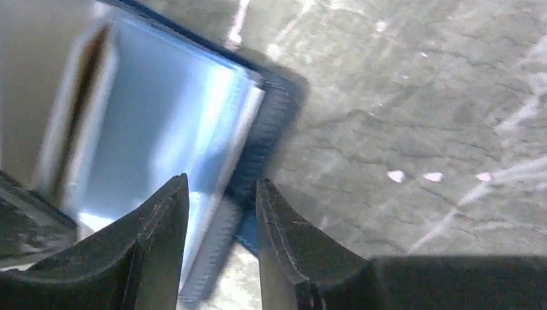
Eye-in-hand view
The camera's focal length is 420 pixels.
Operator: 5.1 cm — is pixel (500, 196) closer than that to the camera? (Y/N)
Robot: N
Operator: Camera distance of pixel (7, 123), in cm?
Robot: Maybe 13.8 cm.
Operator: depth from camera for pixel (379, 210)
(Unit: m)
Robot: It's about 0.141 m away.
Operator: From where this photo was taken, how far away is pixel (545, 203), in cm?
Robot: That's 12.2 cm.
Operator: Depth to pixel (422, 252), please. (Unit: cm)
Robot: Looks like 13.8 cm.
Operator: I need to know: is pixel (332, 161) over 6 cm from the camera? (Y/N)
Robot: Y
